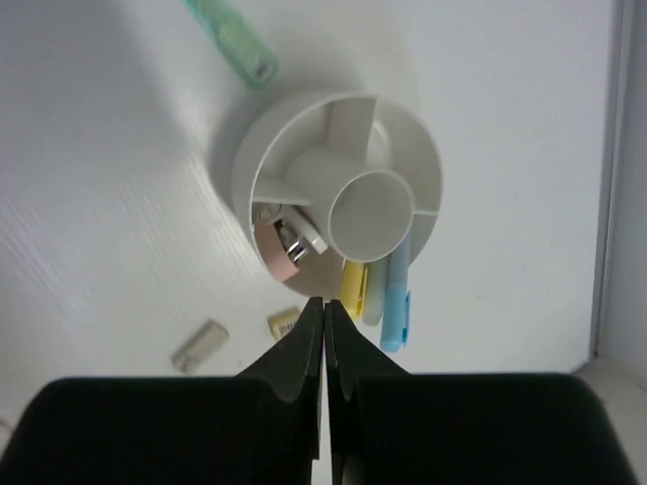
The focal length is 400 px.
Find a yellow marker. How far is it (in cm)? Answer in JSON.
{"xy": [356, 272], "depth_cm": 28.2}
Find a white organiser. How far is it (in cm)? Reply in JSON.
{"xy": [362, 128], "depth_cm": 26.5}
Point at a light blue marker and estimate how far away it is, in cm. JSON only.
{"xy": [394, 337], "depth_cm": 26.4}
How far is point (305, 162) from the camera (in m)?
0.30
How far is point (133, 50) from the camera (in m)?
0.27
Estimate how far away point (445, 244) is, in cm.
44.7
